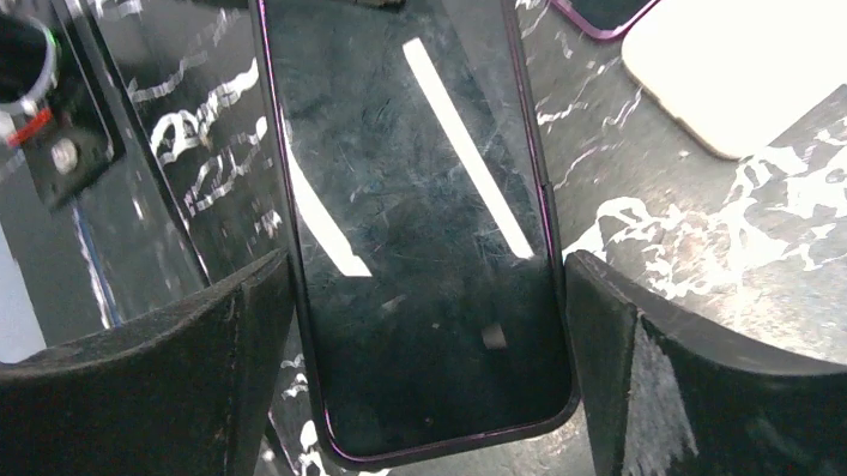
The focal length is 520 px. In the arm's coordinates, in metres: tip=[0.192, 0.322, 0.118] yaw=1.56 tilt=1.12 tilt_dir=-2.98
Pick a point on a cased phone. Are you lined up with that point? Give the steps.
Cased phone: at (417, 169)
Where the gripper would land, going straight down: (430, 261)
Error right in the image ≈ 0.004 m
Error up in the image ≈ 0.022 m
Image right, in the arm's axes = (cos(yaw), sin(yaw)) = (cos(1.56), sin(1.56)) = (0.011, 1.000)
Image up, in the arm's axes = (-sin(yaw), cos(yaw)) = (-1.000, 0.011)
Move = error right × image right + error up × image up = 0.004 × (0.011, 1.000) + 0.022 × (-1.000, 0.011) = (-0.022, 0.004) m
New position = tip + move = (0.192, 0.322) + (-0.022, 0.004) = (0.170, 0.326) m
Distance to move = √((-0.022)² + 0.004²) = 0.022 m
Lined up (within 0.02 m)? 0.022 ≥ 0.02, so no
